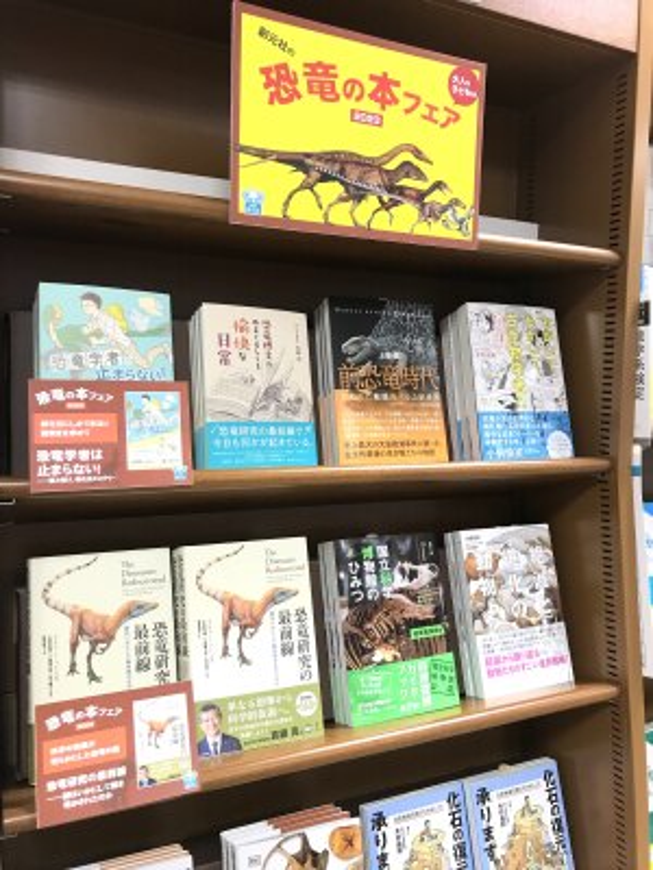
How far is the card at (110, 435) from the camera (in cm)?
67.4
